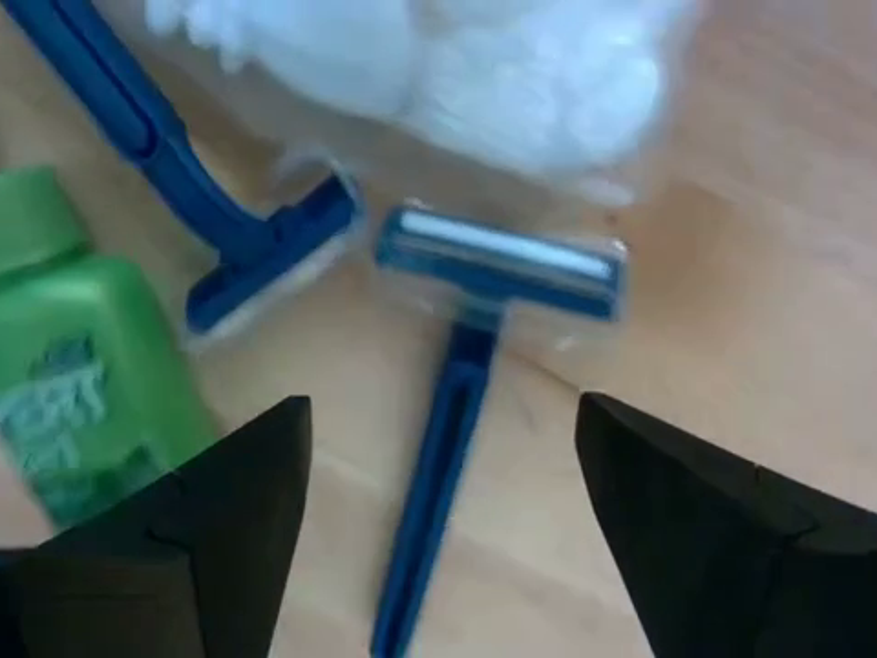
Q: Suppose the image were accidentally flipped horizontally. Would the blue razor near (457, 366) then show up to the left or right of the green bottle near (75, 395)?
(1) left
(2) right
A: 1
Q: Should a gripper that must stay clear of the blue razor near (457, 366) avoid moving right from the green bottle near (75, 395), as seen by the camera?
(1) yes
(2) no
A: 1
